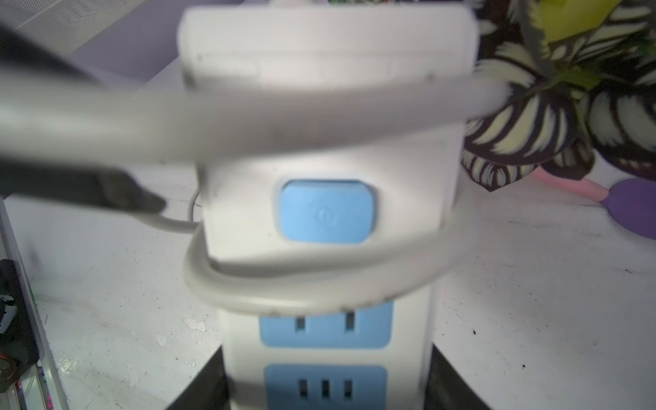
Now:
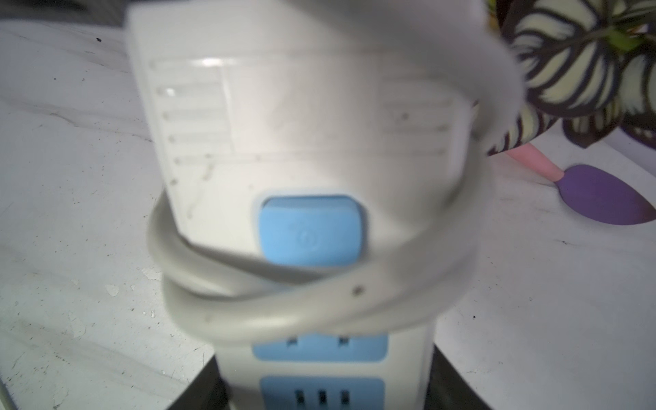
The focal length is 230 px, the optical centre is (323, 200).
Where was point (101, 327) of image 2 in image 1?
[152, 375]
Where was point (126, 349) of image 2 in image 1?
[170, 397]
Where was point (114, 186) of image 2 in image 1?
[166, 245]
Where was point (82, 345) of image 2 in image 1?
[136, 393]
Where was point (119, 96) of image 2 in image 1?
[171, 170]
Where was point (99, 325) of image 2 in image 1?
[150, 374]
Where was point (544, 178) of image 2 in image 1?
[586, 198]
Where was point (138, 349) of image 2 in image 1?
hidden
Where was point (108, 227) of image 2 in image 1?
[160, 282]
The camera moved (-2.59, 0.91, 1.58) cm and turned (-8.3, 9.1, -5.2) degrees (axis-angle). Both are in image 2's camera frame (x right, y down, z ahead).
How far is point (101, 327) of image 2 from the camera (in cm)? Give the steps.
Match in image 1: (152, 375)
Lens distortion: small, but non-square pixels can throw off triangulation
Estimated depth ≈ 25.8 cm
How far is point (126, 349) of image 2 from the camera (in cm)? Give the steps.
Match in image 1: (170, 397)
Lens distortion: small, but non-square pixels can throw off triangulation
Estimated depth ≈ 25.3 cm
